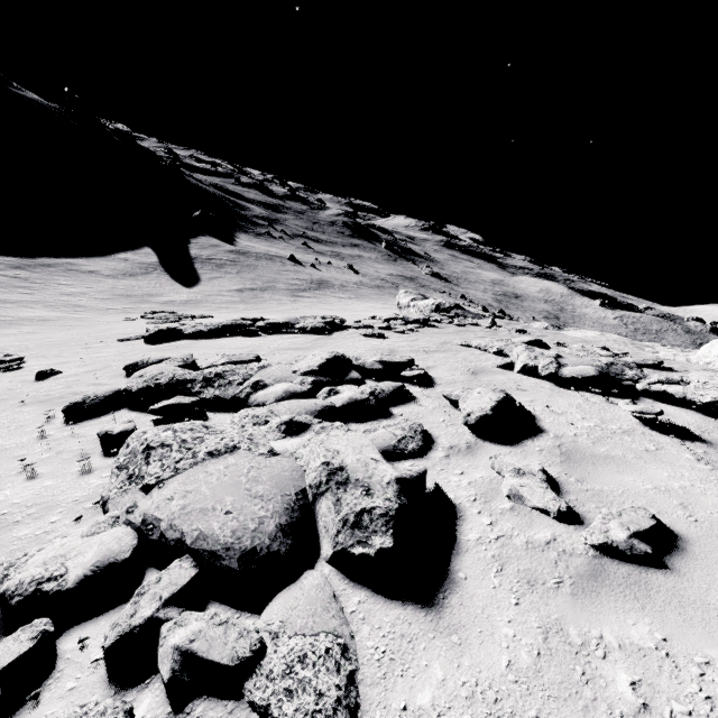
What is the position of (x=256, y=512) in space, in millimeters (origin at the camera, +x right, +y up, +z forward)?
(-884, -1319, 3092)

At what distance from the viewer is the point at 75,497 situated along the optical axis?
4.18m

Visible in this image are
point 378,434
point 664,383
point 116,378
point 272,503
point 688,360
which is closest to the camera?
point 272,503

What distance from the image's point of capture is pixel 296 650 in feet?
7.12

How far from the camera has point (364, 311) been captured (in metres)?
36.7

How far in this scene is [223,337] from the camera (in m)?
13.7

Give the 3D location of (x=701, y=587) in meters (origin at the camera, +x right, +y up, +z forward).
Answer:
(2.41, -1.61, 2.53)

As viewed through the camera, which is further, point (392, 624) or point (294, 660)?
point (392, 624)

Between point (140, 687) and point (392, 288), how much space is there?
217 feet

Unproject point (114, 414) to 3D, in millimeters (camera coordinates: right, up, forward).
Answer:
(-4691, -1068, 6902)

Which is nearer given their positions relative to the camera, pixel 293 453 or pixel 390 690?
pixel 390 690

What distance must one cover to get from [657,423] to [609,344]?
19.1 meters

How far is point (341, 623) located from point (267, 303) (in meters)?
35.8

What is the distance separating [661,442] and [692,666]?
3.48 metres

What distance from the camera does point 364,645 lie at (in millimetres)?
2281

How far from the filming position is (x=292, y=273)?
180ft

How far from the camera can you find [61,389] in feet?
27.2

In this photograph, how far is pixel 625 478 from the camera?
3812 mm

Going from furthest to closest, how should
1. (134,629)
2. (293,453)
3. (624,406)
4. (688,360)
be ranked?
(688,360) → (624,406) → (293,453) → (134,629)

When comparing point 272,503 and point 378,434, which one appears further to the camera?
point 378,434

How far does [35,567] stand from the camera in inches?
117

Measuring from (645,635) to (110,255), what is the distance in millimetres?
55871

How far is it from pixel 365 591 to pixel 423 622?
46 cm
